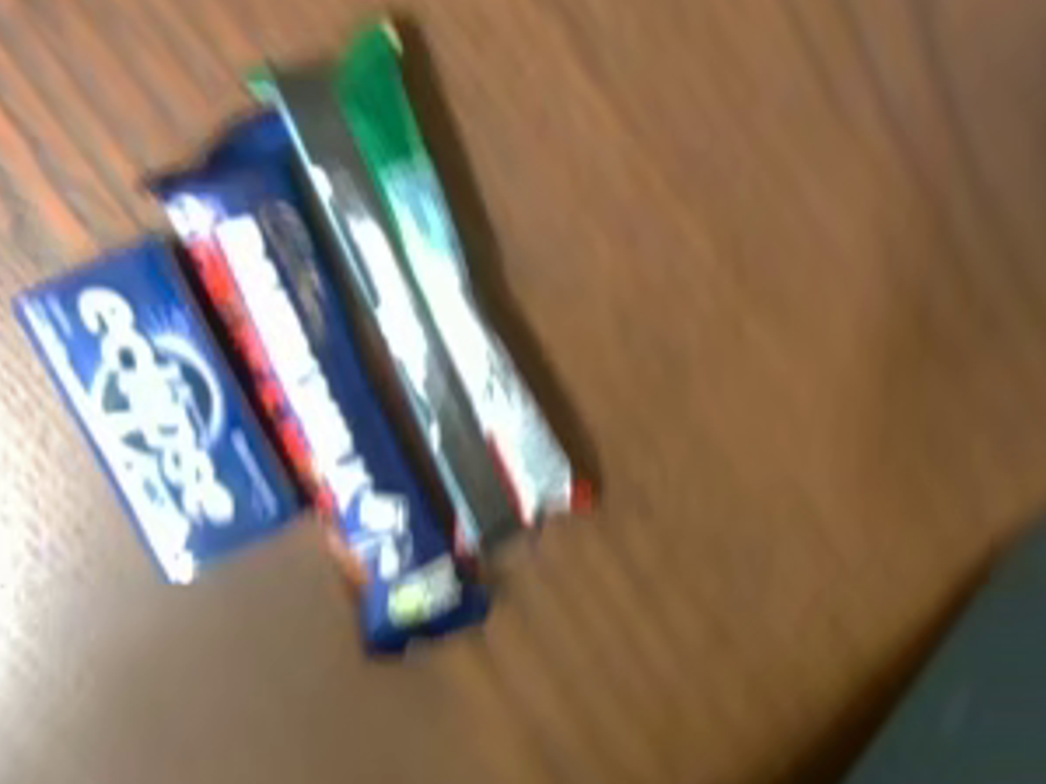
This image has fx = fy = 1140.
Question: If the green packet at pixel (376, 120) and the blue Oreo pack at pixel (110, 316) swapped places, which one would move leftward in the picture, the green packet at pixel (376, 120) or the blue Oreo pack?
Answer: The green packet.

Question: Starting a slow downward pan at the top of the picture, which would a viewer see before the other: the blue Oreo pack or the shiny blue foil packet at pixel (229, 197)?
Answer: The shiny blue foil packet.

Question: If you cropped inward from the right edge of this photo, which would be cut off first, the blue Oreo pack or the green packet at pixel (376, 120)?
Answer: The green packet.

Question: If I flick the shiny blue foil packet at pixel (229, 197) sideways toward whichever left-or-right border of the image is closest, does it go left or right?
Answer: Left.

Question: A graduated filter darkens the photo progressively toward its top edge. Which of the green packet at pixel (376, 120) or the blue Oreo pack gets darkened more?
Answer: The green packet.

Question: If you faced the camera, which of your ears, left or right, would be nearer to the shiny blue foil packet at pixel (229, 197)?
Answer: Right.

